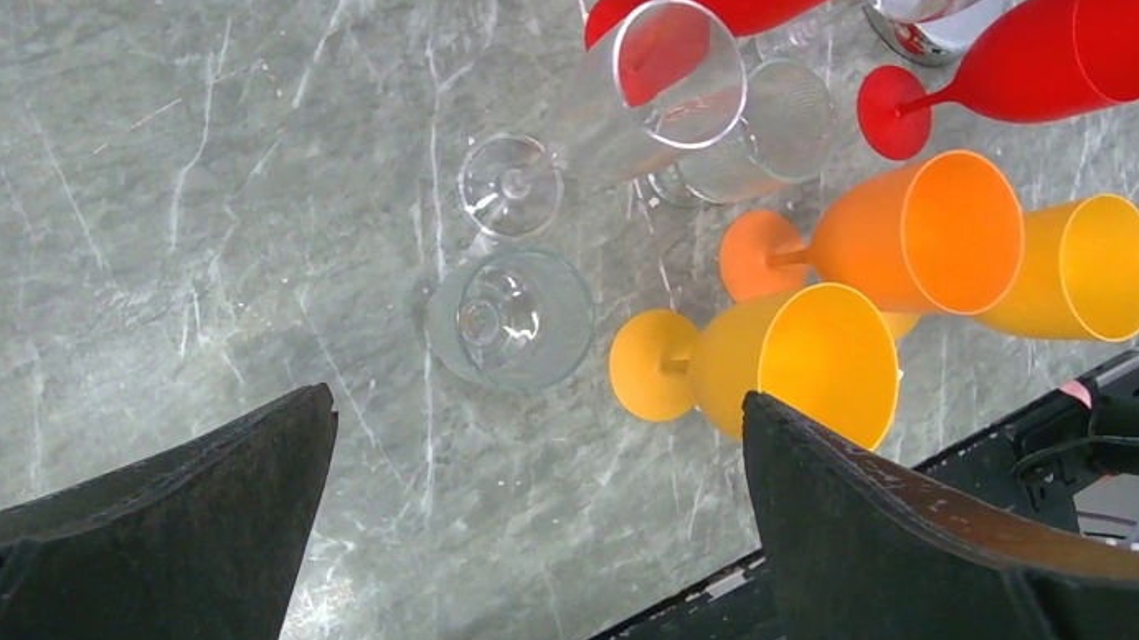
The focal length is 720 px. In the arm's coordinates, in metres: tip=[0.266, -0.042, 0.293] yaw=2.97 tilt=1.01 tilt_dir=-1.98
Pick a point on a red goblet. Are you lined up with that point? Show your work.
Red goblet: at (1067, 60)
Spot straight below the gripper: (384, 384)
Gap right in the picture: about 0.348 m
Gap up in the picture: about 0.183 m
Picture right, in the arm's axes = (cos(yaw), sin(yaw)) = (cos(2.97), sin(2.97)) = (-0.985, 0.171)
Picture up, in the arm's axes = (-sin(yaw), cos(yaw)) = (-0.171, -0.985)
Move = gap right * picture right + gap up * picture up = 0.348 * (-0.985, 0.171) + 0.183 * (-0.171, -0.985) = (-0.374, -0.121) m
Goal = tip + move = (0.266, -0.042) + (-0.374, -0.121) = (-0.108, -0.163) m
Length of the move = sqrt((-0.374)^2 + (-0.121)^2) = 0.393 m
Lined up (within 0.02 m)? 0.393 >= 0.02, so no
